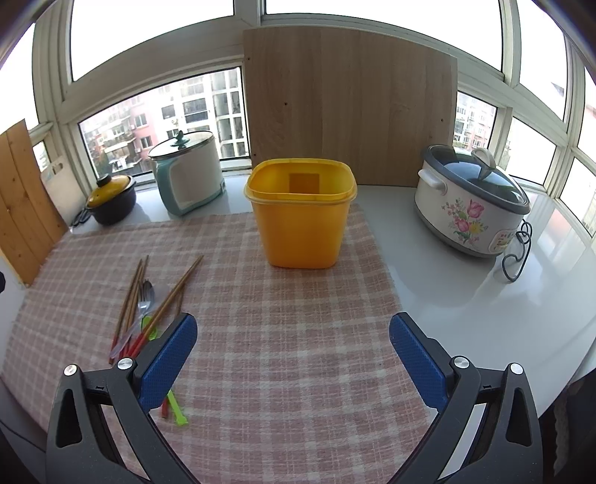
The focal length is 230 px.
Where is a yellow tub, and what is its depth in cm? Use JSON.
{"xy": [301, 198], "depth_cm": 26.4}
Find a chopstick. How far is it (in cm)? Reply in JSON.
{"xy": [160, 311], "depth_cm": 29.7}
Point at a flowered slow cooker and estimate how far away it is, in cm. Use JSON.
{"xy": [470, 204], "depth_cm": 30.1}
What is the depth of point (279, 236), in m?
0.31
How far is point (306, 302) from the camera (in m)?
0.32
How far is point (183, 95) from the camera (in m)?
0.50
